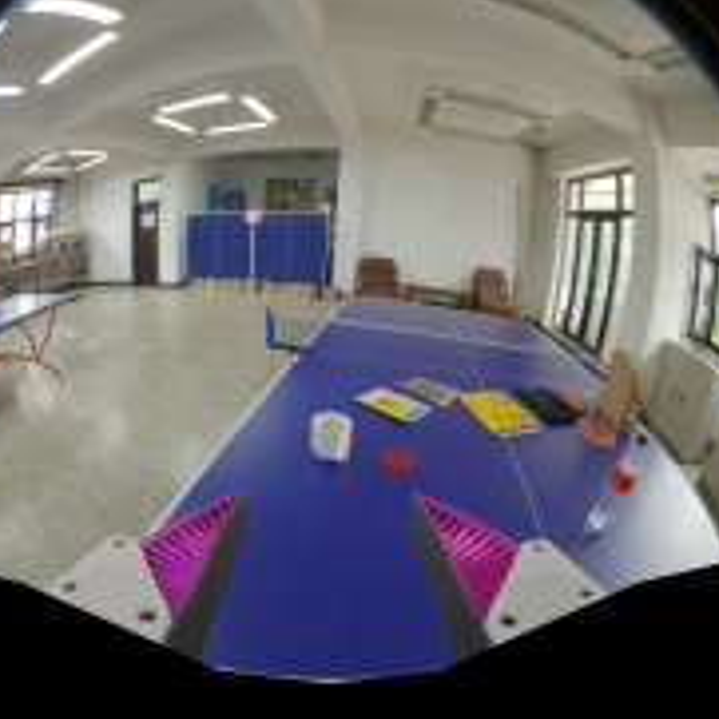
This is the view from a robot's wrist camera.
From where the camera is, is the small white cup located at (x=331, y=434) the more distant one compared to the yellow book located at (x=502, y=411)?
No.
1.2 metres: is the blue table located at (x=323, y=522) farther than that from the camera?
No.
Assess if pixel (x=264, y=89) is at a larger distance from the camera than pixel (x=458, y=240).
No.
